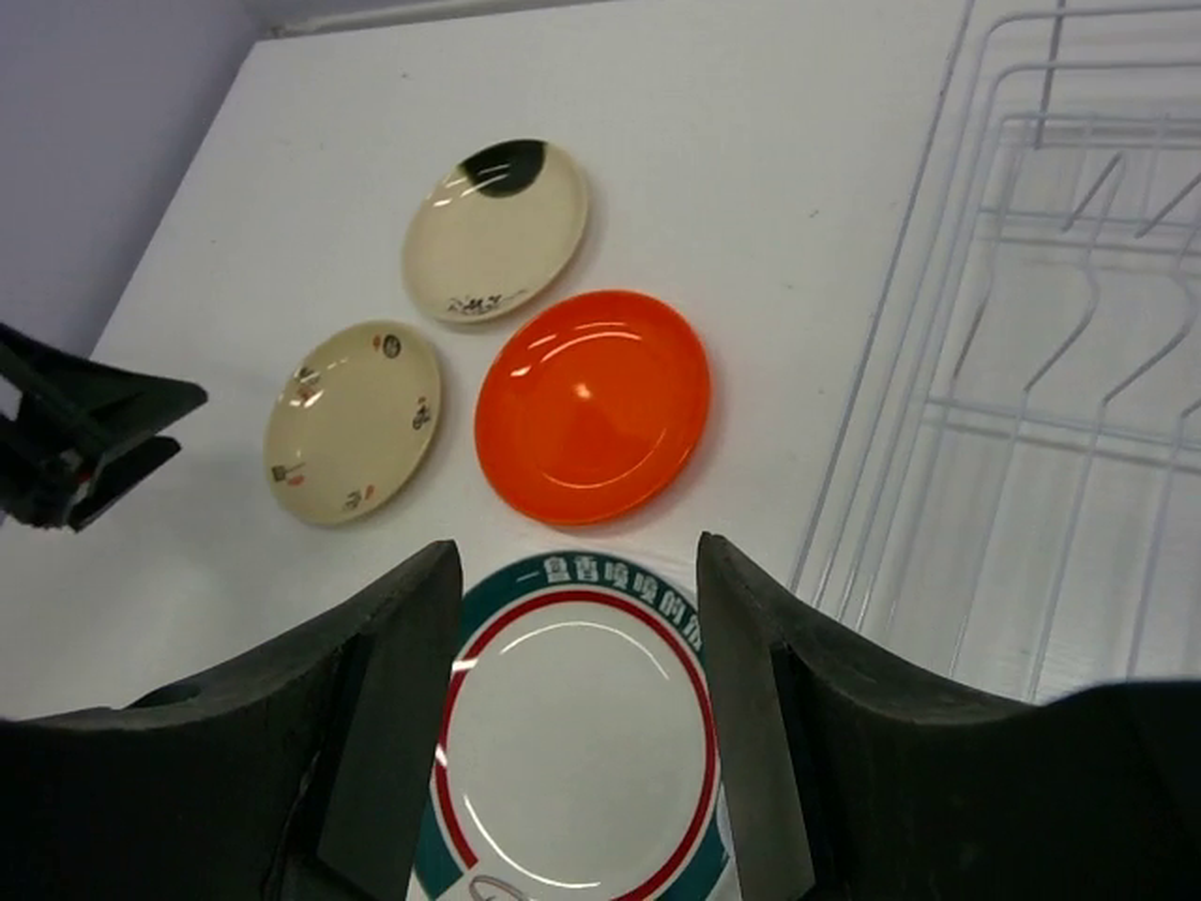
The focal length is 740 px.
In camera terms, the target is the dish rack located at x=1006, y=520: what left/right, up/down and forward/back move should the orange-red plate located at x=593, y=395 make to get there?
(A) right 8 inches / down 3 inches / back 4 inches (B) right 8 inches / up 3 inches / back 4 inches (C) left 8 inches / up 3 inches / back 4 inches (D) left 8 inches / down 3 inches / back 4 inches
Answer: A
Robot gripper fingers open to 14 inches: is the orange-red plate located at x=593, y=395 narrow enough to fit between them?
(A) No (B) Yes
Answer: B
